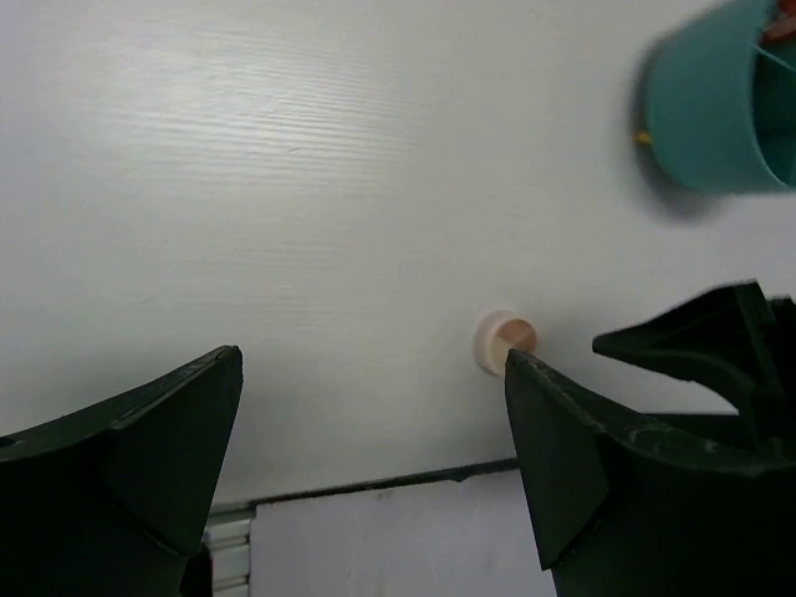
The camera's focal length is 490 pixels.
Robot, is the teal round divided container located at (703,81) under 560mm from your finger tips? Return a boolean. True
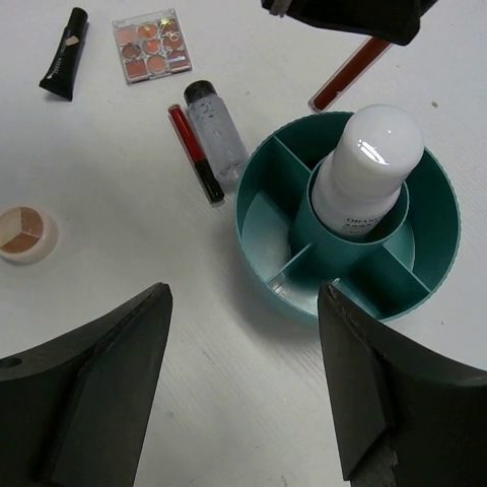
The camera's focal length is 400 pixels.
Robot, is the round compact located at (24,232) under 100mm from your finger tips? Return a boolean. False
